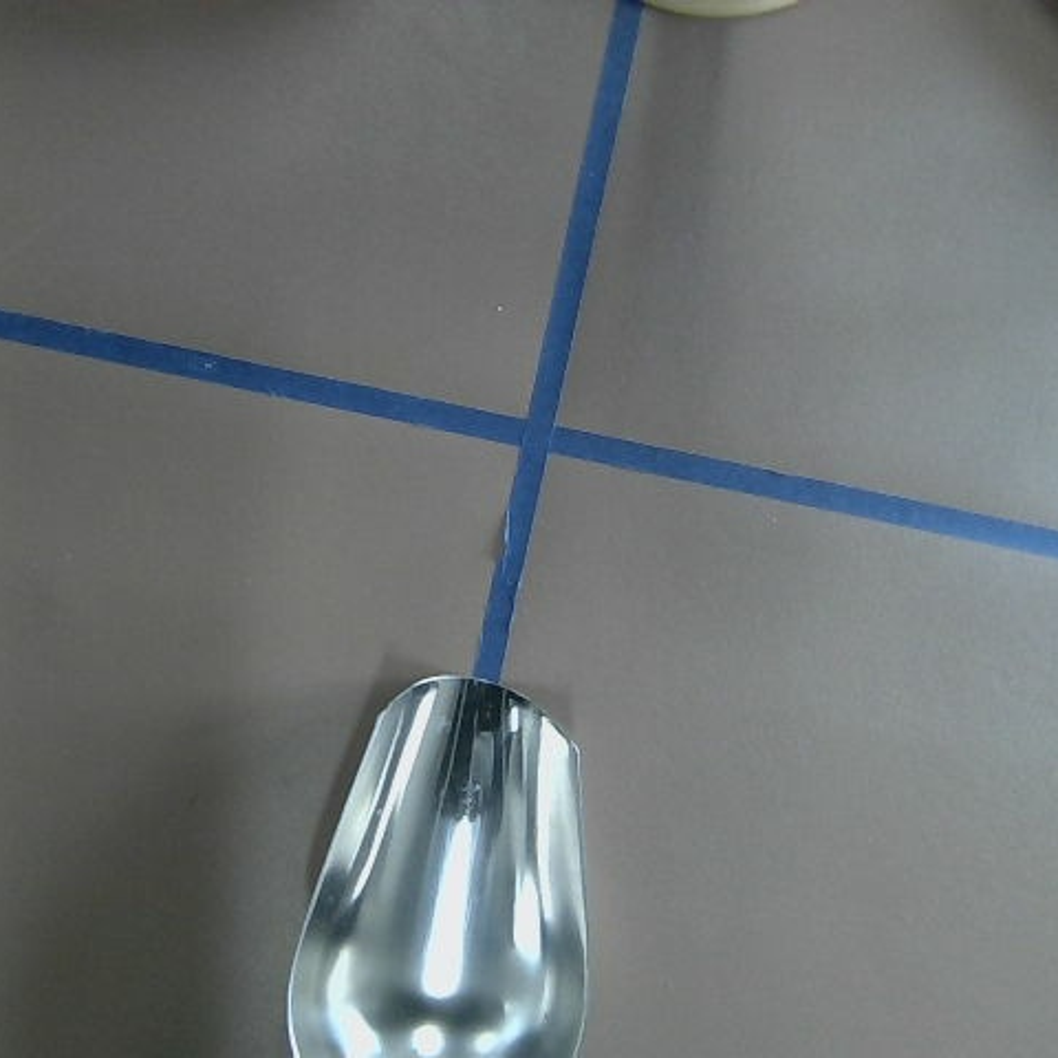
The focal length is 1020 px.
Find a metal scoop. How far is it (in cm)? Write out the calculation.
Location: (441, 948)
Edges: (325, 867), (580, 867)
Apparent size = 580 − 325 = 255 px
Real size ≈ 8.8 cm
Depth = focal length × real size / apparent size = 1020 × 8.8 / 255 = 35.2 cm
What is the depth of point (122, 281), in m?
0.356
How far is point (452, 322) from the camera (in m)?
0.362
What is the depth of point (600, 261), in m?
0.365
